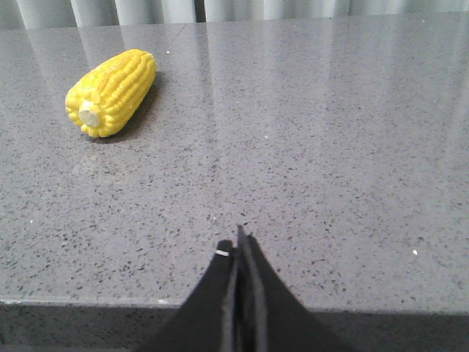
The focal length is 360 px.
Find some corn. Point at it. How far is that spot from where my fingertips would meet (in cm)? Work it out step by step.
Where the fingertips would meet: at (241, 266), depth ≈ 11.7 cm
Corn: at (103, 100), depth ≈ 29.0 cm
Forward = object depth - fingertip depth = 29.0 - 11.7 = 17.3 cm
Right of the fingertips ≈ -10.6 cm
Down from the fingertips ≈ -8.5 cm
Total distance = √(forward² + right² + down²) = √(17.3² + (-10.6)² + (-8.5)²) = 22.0 cm
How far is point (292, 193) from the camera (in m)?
0.235
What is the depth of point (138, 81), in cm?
34.2
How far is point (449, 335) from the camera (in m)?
0.165
